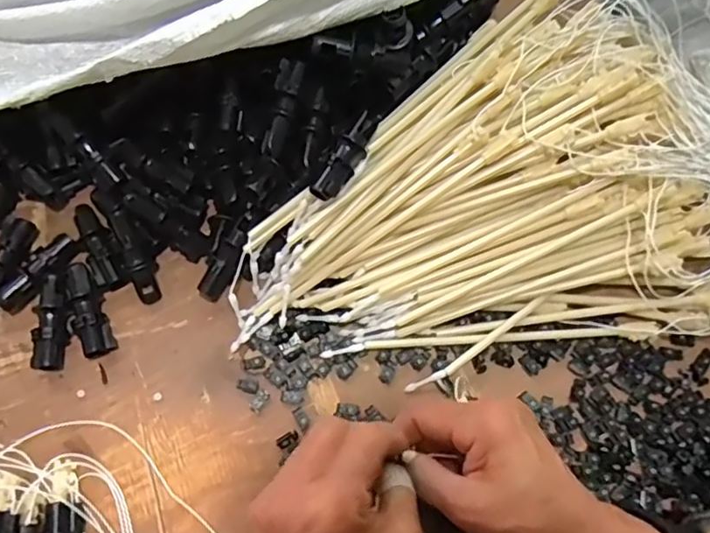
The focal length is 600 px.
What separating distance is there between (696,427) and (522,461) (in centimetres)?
17.9

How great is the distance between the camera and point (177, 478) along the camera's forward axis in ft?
1.275

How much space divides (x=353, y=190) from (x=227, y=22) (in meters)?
0.131

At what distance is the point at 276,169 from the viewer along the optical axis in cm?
40.8

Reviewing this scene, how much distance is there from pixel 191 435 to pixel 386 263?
0.178 m

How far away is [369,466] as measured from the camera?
10.95 inches

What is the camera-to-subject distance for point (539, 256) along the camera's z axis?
0.421m

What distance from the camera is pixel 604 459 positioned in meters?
0.399

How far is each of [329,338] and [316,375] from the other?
0.028 meters

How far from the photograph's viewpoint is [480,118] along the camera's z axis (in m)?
0.409

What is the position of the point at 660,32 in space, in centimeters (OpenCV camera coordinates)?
(20.8, -15.9, 42.0)

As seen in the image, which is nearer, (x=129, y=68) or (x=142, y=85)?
(x=129, y=68)

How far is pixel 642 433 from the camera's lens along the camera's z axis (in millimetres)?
407

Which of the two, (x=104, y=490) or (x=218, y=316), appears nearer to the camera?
(x=104, y=490)

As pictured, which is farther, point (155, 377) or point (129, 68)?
point (155, 377)

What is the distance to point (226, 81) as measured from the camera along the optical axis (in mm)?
432

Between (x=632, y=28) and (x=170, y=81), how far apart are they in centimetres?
33.5

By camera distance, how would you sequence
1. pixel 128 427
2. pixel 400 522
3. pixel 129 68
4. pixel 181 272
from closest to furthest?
pixel 400 522 → pixel 129 68 → pixel 128 427 → pixel 181 272

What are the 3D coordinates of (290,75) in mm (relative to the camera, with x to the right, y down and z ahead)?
(-44, -130, 405)

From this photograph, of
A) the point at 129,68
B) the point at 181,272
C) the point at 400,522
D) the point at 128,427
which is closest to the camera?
the point at 400,522

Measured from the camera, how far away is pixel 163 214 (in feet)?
1.380

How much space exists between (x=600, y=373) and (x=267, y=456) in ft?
0.772

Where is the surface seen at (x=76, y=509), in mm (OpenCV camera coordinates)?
(-176, 153, 368)
